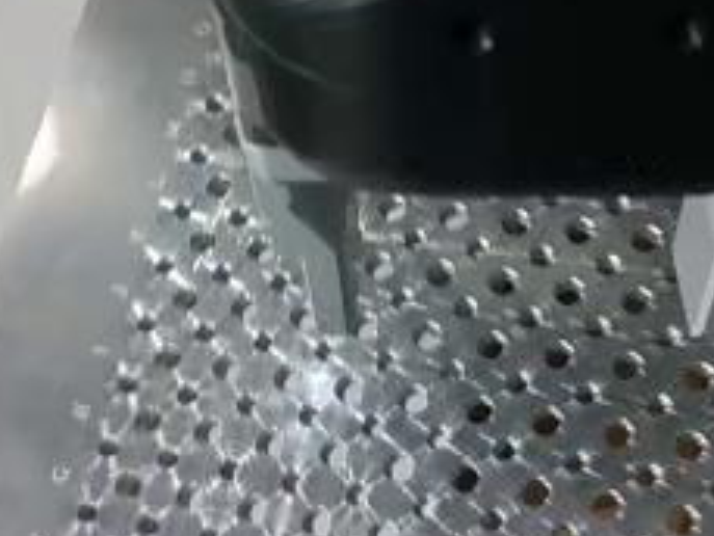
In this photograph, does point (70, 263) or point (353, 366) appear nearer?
point (353, 366)

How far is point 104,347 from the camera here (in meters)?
0.313

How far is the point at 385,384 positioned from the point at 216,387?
5.3cm

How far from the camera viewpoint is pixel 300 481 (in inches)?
11.06

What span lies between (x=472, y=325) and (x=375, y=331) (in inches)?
1.19

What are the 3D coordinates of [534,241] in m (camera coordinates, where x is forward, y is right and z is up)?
(0.286, 0.054, 0.008)

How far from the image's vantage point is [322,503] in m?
0.277

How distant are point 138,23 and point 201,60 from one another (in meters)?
0.031

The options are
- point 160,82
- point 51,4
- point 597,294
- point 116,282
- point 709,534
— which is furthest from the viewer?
point 51,4

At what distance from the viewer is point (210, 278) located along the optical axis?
0.312m

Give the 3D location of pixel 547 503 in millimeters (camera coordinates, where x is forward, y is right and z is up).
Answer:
(260, 53, -66)

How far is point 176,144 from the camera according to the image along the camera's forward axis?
33.2 cm

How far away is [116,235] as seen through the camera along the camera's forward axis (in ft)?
1.070

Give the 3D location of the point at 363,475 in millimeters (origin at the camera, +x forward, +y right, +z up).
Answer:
(277, 2, -60)

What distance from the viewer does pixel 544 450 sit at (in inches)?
10.45

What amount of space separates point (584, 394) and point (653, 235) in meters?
0.052

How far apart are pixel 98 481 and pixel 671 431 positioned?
0.171 m

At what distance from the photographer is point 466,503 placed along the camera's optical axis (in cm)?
26.6

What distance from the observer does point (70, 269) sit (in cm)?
32.7

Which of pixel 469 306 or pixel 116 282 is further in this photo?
pixel 116 282

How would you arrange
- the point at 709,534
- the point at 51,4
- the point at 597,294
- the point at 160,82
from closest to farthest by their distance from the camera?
the point at 709,534 < the point at 597,294 < the point at 160,82 < the point at 51,4

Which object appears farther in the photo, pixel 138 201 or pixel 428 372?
pixel 138 201

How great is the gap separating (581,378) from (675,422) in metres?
0.029
